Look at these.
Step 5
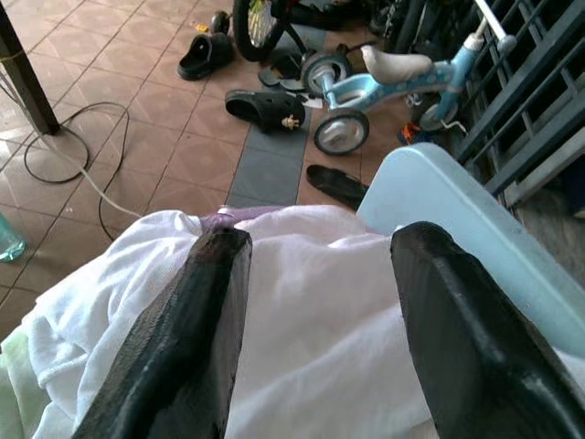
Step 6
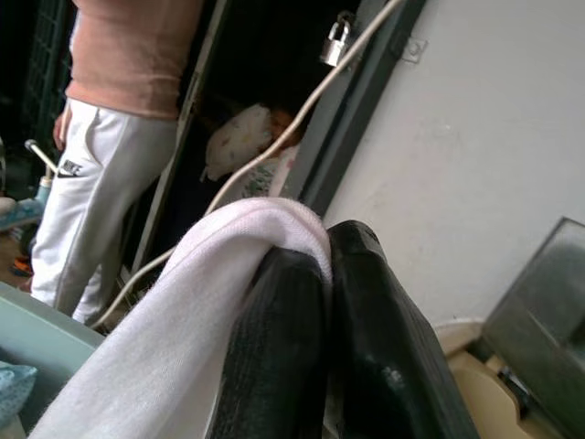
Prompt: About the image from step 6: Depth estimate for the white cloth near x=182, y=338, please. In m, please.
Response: 0.072 metres.

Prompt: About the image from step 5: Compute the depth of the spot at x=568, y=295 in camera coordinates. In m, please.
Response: About 0.255 metres from the camera.

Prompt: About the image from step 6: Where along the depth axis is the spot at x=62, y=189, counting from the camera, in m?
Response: About 0.895 metres.

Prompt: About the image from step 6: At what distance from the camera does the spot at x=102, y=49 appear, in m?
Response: I'd say 0.837 metres.

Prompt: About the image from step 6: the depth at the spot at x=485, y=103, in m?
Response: Roughly 0.528 metres.

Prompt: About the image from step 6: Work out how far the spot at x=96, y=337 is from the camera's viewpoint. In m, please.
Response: 0.437 metres or so.

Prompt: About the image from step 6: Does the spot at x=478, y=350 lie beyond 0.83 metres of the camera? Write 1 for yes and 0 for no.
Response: 0

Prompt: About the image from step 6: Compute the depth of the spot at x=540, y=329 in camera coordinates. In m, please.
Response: Roughly 0.311 metres.

